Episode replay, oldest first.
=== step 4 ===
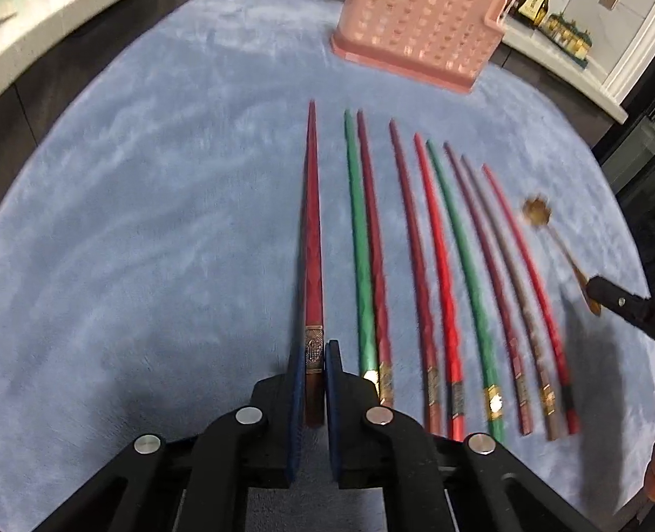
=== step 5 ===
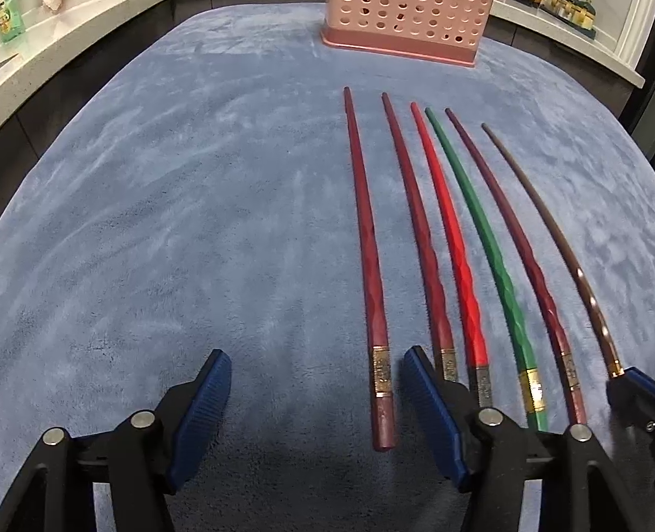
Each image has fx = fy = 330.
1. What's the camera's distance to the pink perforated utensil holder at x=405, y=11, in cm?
26.2 cm
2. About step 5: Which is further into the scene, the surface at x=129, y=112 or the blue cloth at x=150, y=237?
the surface at x=129, y=112
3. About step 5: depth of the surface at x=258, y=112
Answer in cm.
21.0 cm
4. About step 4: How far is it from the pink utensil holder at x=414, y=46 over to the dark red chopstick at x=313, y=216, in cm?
25.9 cm
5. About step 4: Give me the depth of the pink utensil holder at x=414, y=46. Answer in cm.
29.8 cm
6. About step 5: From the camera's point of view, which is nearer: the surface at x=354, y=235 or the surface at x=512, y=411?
the surface at x=512, y=411
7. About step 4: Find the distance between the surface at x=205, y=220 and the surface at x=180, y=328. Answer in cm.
6.2 cm
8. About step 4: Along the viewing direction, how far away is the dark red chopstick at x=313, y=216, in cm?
19.2 cm
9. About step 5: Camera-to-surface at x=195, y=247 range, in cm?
14.6 cm
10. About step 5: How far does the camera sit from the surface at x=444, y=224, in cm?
16.6 cm
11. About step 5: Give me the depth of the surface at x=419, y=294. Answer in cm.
14.3 cm
